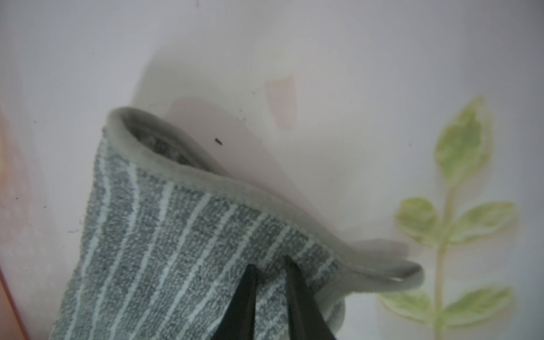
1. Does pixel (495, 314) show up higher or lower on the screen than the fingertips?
Lower
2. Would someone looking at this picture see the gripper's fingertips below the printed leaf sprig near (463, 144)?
Yes
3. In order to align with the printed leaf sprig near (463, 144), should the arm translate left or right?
Right
